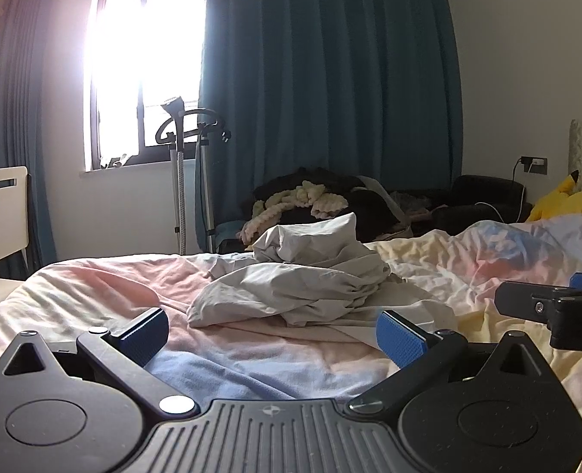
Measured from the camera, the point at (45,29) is 4.0 feet away.
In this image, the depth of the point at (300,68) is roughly 5.3 feet.
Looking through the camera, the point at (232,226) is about 5.1 feet away.
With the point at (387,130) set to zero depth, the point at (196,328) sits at -4.5 feet.
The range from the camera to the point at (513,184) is 4.7 feet.
